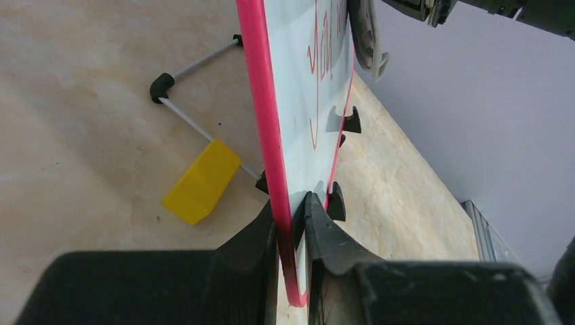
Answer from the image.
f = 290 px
Swinging the camera to the right, is the yellow block seen at x=190, y=200 lost from view later or earlier than the middle of the current shot?

earlier

To drag the yellow block seen at x=190, y=200 away from the centre of the photo, which way should it be pulled, left or right?

left

